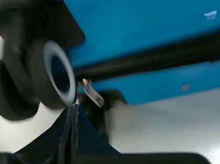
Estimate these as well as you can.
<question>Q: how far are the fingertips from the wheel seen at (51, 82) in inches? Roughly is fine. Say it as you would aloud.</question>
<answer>one inch</answer>
